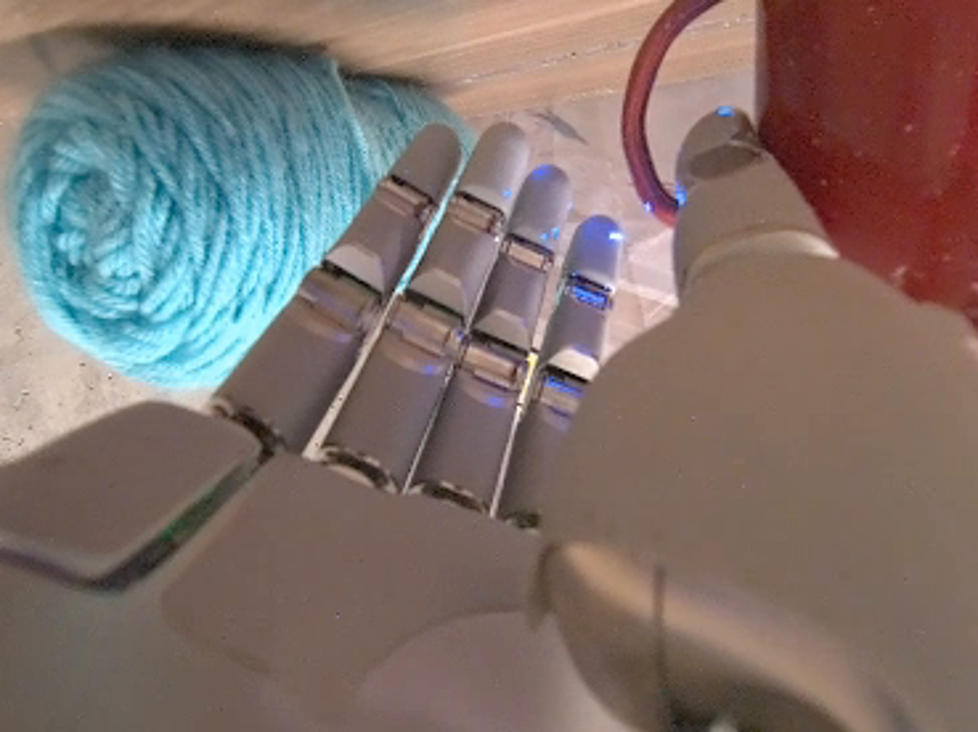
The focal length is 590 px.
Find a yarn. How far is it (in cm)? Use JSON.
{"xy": [165, 210], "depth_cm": 15.5}
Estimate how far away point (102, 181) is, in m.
0.155
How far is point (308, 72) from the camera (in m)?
0.203
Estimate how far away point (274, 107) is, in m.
0.179
